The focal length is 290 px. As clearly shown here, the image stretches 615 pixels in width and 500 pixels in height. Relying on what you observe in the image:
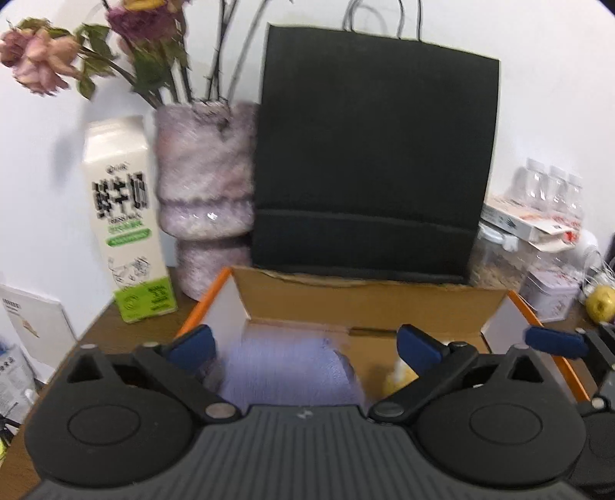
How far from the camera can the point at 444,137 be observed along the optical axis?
9.61 inches

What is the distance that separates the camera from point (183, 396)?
63 mm

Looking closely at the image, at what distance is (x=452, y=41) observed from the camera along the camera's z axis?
27.8 cm

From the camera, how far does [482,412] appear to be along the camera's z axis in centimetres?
5.0

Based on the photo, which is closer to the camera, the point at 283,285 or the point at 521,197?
the point at 283,285

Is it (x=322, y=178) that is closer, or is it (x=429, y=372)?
(x=429, y=372)

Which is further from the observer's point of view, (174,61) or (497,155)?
(497,155)

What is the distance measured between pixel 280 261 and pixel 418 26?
0.369m

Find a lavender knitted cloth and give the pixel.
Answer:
(285, 369)

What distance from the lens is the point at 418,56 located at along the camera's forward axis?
215 millimetres

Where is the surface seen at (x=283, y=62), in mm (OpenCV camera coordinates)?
(-21, -185, 228)

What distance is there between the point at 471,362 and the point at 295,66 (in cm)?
27.1

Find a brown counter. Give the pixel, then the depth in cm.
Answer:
[115,323], 28.7 cm

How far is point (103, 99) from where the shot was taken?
32.6 centimetres

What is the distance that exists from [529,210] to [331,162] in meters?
0.294

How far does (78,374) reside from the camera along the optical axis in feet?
0.210

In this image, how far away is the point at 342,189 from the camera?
28.0cm

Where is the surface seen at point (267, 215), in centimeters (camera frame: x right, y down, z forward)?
(-3.9, -4.1, 29.1)

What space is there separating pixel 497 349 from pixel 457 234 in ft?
0.462
